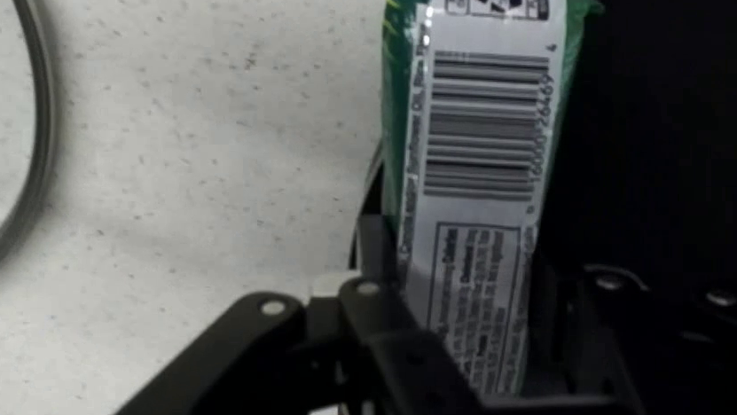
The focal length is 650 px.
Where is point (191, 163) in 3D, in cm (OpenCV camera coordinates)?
(-8.0, -2.0, 28.8)

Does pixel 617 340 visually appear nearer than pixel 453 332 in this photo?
Yes

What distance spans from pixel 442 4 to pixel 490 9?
0.034 ft

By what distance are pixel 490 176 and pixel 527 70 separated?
0.02 m

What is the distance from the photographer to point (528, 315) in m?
0.16

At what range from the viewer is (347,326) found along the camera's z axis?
4.66 inches

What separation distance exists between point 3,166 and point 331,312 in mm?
221

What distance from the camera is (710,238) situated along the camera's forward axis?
1.048 feet

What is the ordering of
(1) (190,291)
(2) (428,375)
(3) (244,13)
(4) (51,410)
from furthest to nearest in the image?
(4) (51,410)
(1) (190,291)
(3) (244,13)
(2) (428,375)

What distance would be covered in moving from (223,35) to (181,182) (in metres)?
0.07

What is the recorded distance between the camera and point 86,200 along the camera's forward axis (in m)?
0.29

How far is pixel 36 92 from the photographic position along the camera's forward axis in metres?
0.26

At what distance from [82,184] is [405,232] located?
19.6cm

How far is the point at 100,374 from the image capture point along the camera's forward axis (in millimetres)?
344

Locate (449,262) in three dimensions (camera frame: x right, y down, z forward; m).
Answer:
(0.019, 0.013, 0.153)

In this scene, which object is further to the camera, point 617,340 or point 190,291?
point 190,291

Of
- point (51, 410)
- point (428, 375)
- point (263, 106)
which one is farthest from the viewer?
point (51, 410)

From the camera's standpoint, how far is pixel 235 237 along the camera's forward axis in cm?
30.9

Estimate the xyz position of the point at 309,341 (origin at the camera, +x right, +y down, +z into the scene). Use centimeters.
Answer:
(-1.1, 2.5, 12.1)

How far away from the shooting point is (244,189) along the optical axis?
0.975 ft

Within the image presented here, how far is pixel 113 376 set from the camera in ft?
1.13

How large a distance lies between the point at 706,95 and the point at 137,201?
255mm

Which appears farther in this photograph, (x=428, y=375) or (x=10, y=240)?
(x=10, y=240)
